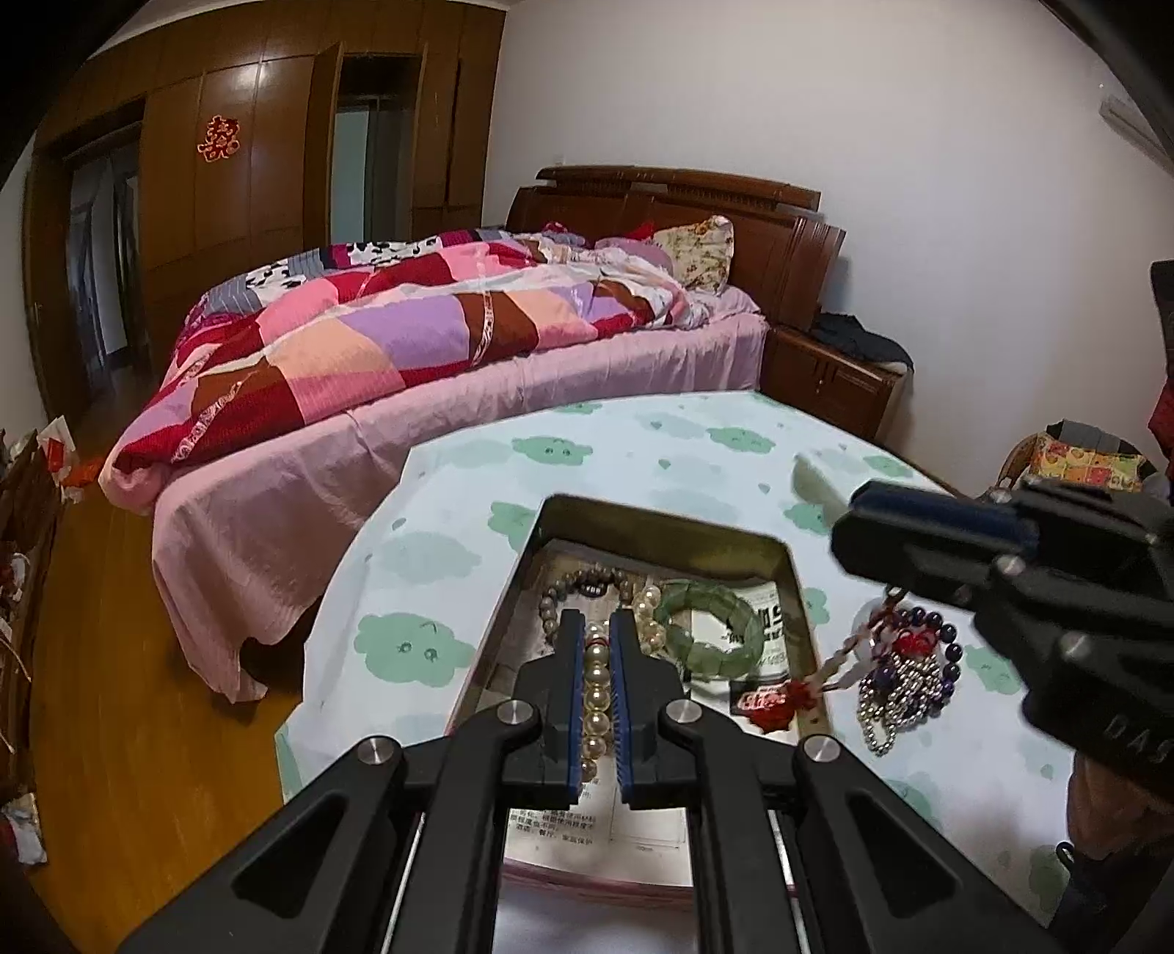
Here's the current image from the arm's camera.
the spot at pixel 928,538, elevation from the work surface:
147 millimetres
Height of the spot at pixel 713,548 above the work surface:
23 millimetres
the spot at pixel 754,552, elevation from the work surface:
27 millimetres
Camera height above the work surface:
194 millimetres
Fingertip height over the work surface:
87 millimetres
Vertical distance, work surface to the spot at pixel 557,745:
116 millimetres
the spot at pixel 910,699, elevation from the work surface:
17 millimetres
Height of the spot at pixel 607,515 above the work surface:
30 millimetres
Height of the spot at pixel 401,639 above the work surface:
0 millimetres
